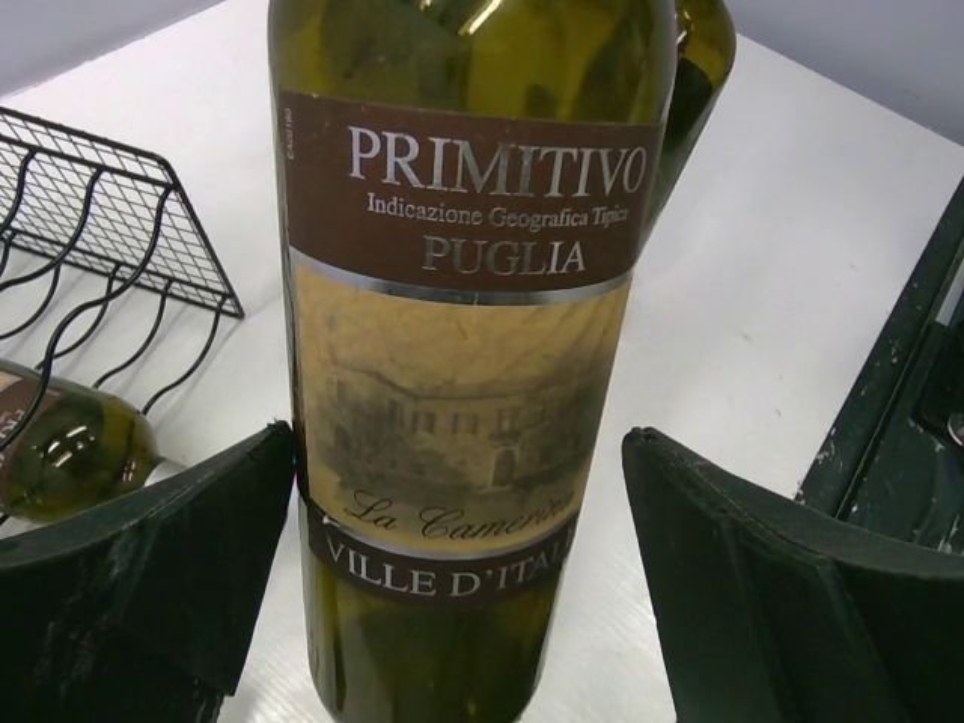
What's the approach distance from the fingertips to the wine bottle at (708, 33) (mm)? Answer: Approximately 249 millimeters.
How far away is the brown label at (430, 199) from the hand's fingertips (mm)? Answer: Approximately 76 millimeters.
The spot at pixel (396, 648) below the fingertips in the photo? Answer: Yes.
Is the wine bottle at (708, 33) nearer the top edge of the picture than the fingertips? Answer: Yes.
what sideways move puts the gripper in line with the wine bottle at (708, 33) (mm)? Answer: 123 millimeters right.
